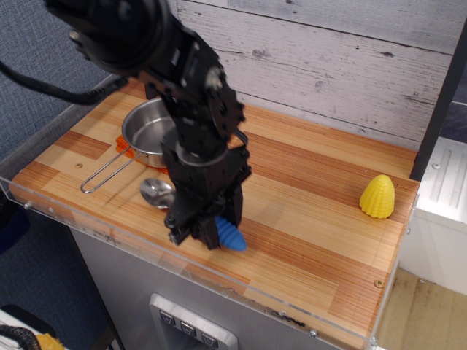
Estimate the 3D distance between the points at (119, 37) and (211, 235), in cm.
22.3
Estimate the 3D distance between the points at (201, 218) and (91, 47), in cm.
18.7
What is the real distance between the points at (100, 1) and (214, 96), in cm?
11.5
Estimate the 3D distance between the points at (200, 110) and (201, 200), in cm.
8.1
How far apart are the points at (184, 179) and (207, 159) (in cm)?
4.5
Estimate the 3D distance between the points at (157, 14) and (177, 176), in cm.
17.9
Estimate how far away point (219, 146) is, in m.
0.338
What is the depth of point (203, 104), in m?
0.322
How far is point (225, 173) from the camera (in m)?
0.367
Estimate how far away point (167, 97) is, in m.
0.314
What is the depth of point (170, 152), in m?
0.353
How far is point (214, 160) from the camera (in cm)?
33.1
